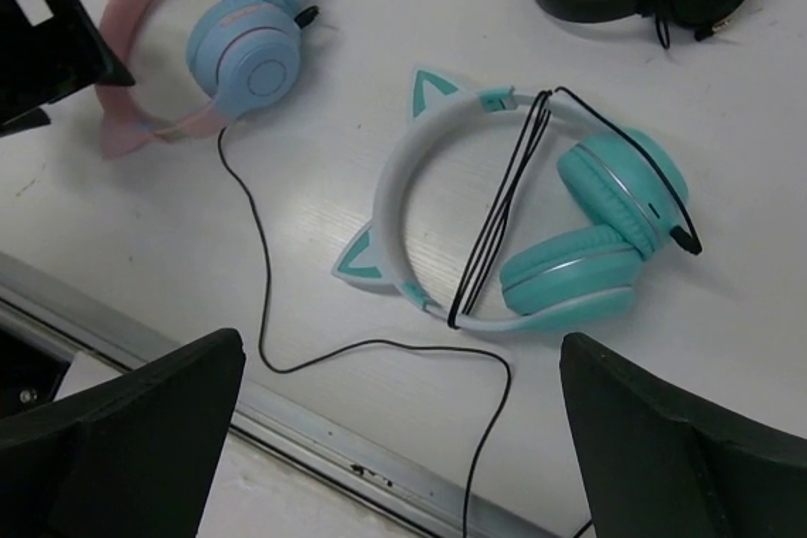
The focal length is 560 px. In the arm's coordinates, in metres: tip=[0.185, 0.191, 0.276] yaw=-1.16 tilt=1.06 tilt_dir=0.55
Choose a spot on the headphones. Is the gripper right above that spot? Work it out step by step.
Headphones: pixel (242, 55)
Going straight down, the gripper lands at: (500, 361)
Error right in the image ~ -0.175 m
Error up in the image ~ 0.219 m
Image right, in the arm's axes = (cos(yaw), sin(yaw)) = (cos(-1.16), sin(-1.16)) = (0.399, -0.917)
Image up, in the arm's axes = (-sin(yaw), cos(yaw)) = (0.917, 0.399)
Move = error right * image right + error up * image up = -0.175 * (0.399, -0.917) + 0.219 * (0.917, 0.399) = (0.131, 0.248) m
Target = tip + move = (0.185, 0.191) + (0.131, 0.248) = (0.316, 0.439) m
Distance to move = sqrt(0.131**2 + 0.248**2) = 0.280 m
Lined up (within 0.02 m)? 0.280 >= 0.02, so no
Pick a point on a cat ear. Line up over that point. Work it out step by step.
Cat ear: pixel (356, 268)
Going straight down, the gripper lands at: (500, 361)
Error right in the image ~ -0.103 m
Error up in the image ~ 0.068 m
Image right, in the arm's axes = (cos(yaw), sin(yaw)) = (cos(-1.16), sin(-1.16)) = (0.399, -0.917)
Image up, in the arm's axes = (-sin(yaw), cos(yaw)) = (0.917, 0.399)
Move = error right * image right + error up * image up = -0.103 * (0.399, -0.917) + 0.068 * (0.917, 0.399) = (0.021, 0.122) m
Target = tip + move = (0.185, 0.191) + (0.021, 0.122) = (0.206, 0.313) m
Distance to move = sqrt(0.021**2 + 0.122**2) = 0.124 m
Already lined up (within 0.02 m)? 0.124 >= 0.02, so no
